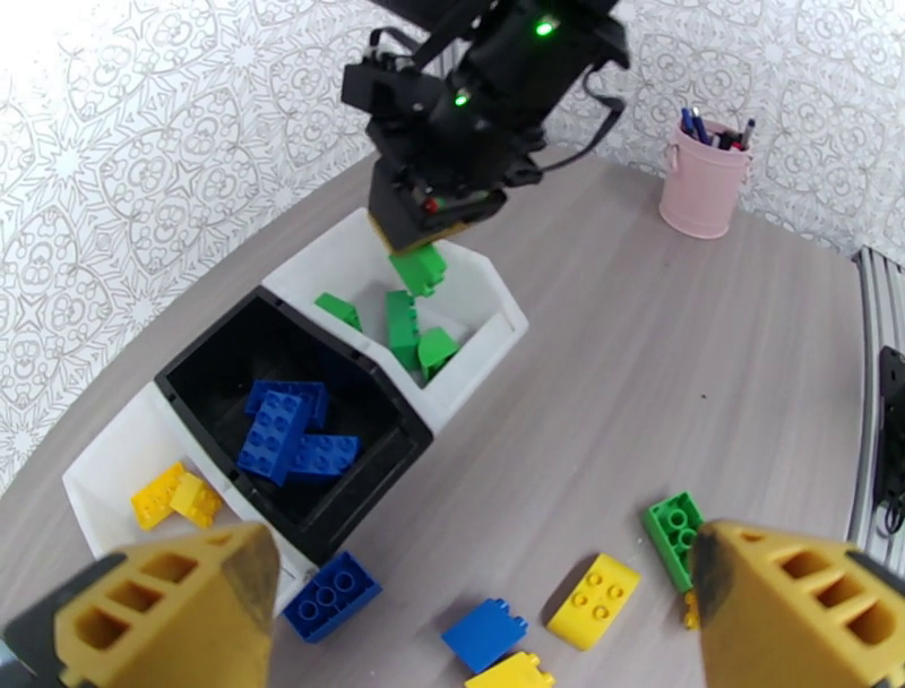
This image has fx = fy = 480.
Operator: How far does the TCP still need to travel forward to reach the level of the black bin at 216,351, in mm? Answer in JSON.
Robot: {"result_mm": 231}
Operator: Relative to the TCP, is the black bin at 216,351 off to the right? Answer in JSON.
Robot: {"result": false}
